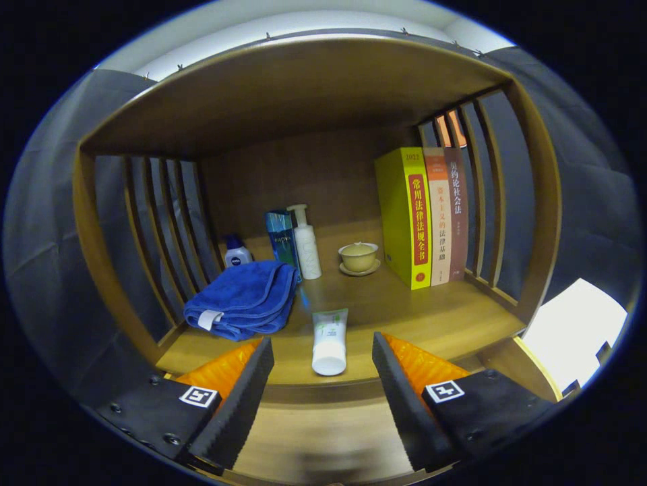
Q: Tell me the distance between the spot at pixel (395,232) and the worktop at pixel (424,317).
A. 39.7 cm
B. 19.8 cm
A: B. 19.8 cm
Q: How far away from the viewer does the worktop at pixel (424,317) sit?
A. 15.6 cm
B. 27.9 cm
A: B. 27.9 cm
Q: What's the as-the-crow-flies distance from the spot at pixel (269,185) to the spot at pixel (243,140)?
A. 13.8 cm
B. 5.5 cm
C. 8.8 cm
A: A. 13.8 cm
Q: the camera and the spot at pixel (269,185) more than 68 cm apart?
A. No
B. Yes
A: A. No
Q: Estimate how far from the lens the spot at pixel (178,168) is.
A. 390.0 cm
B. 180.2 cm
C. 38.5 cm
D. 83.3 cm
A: C. 38.5 cm
